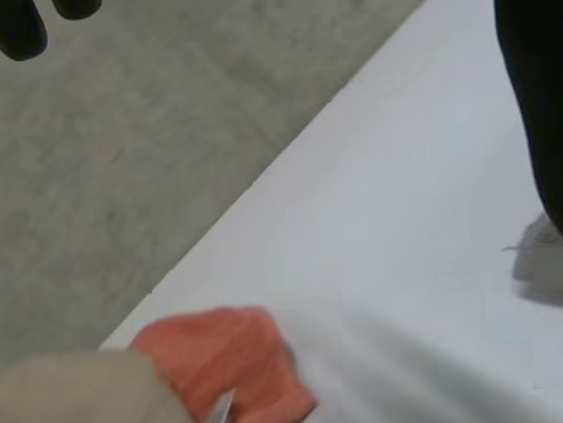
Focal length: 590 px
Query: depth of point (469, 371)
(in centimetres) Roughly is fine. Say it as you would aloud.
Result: twenty-eight centimetres
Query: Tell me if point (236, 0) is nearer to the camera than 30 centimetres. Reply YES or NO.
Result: NO
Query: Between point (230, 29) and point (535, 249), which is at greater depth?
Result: point (230, 29)
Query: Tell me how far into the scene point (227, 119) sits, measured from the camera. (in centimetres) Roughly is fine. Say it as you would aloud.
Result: seventy-two centimetres
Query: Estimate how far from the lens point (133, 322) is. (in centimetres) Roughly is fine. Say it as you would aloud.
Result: sixty-seven centimetres
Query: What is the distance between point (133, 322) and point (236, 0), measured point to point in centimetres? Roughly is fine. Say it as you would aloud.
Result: forty centimetres
